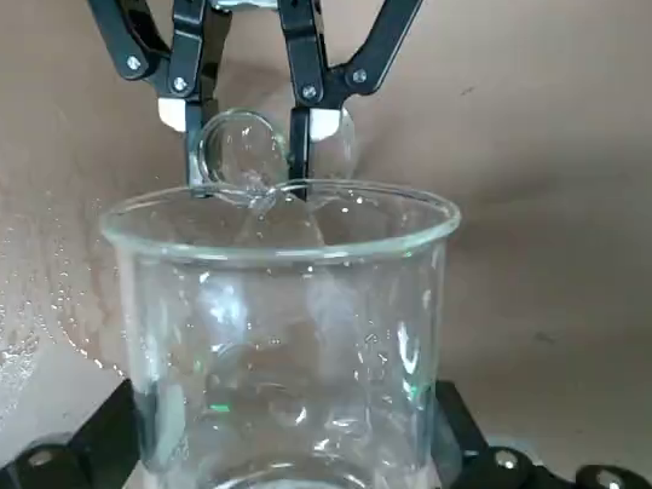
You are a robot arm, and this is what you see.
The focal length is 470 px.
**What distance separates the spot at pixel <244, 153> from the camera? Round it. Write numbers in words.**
Thirty-three centimetres.

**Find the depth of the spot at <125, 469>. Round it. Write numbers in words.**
Twelve centimetres.

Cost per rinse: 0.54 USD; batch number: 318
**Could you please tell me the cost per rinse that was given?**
0.54 USD

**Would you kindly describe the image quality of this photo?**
The photo is slightly soft and grainy, with some bright reflections.

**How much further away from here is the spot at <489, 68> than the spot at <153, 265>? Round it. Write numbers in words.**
Nineteen centimetres.

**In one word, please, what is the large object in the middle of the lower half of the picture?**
Beaker

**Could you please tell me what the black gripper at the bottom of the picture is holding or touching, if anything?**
It appears to be holding a large, clear glass container between its fingers.

